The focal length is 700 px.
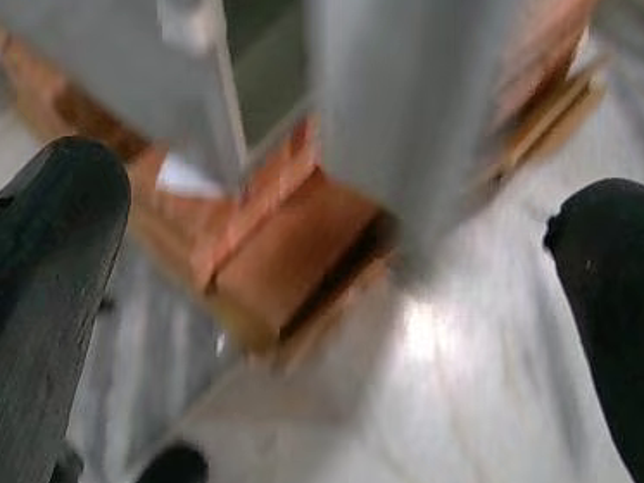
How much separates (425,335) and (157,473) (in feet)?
1.077

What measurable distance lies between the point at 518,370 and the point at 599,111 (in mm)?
374

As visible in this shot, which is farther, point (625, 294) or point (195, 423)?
point (195, 423)

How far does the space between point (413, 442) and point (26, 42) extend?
0.611m

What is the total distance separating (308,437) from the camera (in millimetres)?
782

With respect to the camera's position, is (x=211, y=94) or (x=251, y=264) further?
(x=251, y=264)

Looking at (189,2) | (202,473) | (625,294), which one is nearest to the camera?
(625,294)

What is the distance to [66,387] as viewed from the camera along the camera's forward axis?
83 mm

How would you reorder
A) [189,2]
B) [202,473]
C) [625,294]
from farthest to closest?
[202,473] > [189,2] > [625,294]

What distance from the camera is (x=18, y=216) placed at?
0.078m

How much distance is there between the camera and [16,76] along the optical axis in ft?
2.750

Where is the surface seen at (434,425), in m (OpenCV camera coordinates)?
(0.121, 0.197, 0.788)

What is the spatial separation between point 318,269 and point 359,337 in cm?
10.4

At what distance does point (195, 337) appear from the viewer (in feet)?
2.717

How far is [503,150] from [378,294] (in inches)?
9.12

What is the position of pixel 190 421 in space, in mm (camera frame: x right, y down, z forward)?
(-145, 197, 788)

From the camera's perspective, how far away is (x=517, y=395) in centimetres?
80.2

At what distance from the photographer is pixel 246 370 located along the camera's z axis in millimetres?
808

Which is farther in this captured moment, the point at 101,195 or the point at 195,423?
the point at 195,423

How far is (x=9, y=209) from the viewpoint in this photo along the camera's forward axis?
80mm

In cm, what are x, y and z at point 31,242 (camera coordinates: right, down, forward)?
(-3.1, 0.0, 7.4)

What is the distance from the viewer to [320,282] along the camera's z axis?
2.560 feet

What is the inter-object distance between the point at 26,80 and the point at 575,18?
0.649m
